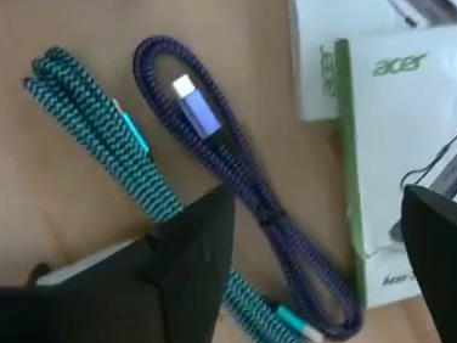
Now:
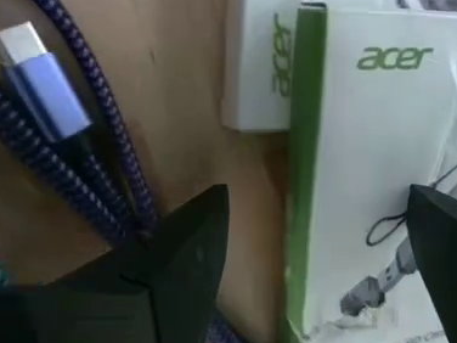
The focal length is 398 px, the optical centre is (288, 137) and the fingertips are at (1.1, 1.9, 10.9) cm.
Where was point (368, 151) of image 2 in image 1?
[390, 125]
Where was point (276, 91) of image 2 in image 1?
[326, 94]
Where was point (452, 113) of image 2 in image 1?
[451, 94]
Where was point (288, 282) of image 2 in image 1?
[350, 219]
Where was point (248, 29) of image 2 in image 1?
[303, 59]
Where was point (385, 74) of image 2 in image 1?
[394, 76]
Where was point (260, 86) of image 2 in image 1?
[316, 92]
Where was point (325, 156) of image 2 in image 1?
[360, 138]
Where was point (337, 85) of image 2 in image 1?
[362, 87]
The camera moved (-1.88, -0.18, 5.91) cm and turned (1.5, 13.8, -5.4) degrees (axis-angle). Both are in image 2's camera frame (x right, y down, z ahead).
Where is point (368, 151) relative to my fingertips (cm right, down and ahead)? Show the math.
Same point in image 1: (390, 125)
Lens distortion: small
With the camera's turn undone = (390, 125) rotated by (-1.5, -13.8, 5.4) degrees = (292, 141)
Shift in x = 292 - 368 = -76 px
Pixels from centre = 292 - 288 = 4 px
Depth = (focal length · move right - pixels from centre · move ahead) / shift = (398 · (-1.88) - 4 · 5.91) / (-76) = (-748.24 - 23.64) / (-76) = -771.88 / (-76) = 10.2 cm
Right of the camera = (x - centre x) · depth / focal length = (368 - 288) · 10.2 / 398 = 2.1 cm
Down from the camera = (y - centre y) · depth / focal length = (151 - 137) · 10.2 / 398 = 0.4 cm
Offset = (right, down, depth) - fingertips = (2.1, 0.4, 10.2) - (1.1, 1.9, 10.9) = (1.0, -1.5, -0.7) cm
Would closing now pinch that exact spot? maybe
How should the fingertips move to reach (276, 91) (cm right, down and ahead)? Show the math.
Same point in image 1: (326, 94)
Lens distortion: small
With the camera's turn undone = (326, 94) rotated by (-1.5, -13.8, 5.4) degrees = (233, 104)
Shift in x = 233 - 276 = -43 px
Pixels from centre = 233 - 288 = -55 px
Depth = (focal length · move right - pixels from centre · move ahead) / shift = (398 · (-1.88) - (-55) · 5.91) / (-43) = (-748.24 - (-325.05)) / (-43) = -423.19 / (-43) = 9.8 cm
Right of the camera = (x - centre x) · depth / focal length = (276 - 288) · 9.8 / 398 = -0.3 cm
Down from the camera = (y - centre y) · depth / focal length = (91 - 137) · 9.8 / 398 = -1.1 cm
Offset = (right, down, depth) - fingertips = (-0.3, -1.1, 9.8) - (1.1, 1.9, 10.9) = (-1.4, -3.0, -1.1) cm
Would closing now pinch that exact spot? no
